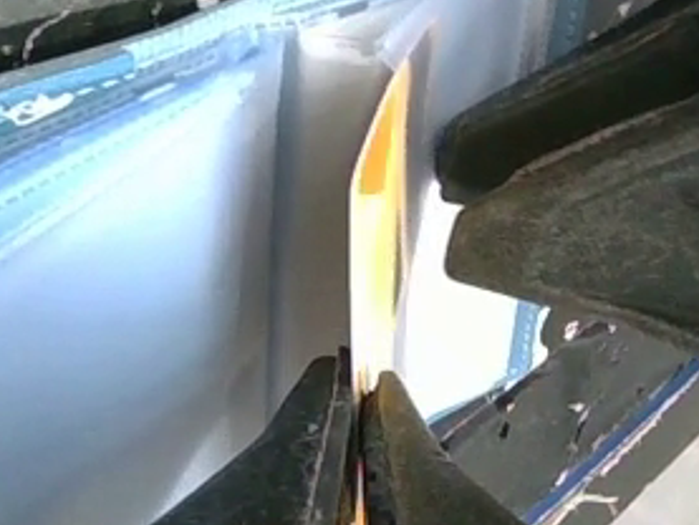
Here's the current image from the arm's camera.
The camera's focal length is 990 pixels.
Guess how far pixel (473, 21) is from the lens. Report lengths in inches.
I'd say 6.4 in.
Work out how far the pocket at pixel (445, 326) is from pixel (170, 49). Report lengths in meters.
Roughly 0.092 m.
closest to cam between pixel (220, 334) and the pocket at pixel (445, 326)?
Closer: pixel (220, 334)
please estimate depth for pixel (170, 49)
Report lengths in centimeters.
Looks like 12.2 cm.
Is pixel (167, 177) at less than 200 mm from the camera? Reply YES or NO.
YES
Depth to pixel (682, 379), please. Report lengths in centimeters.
36.0 cm from the camera.
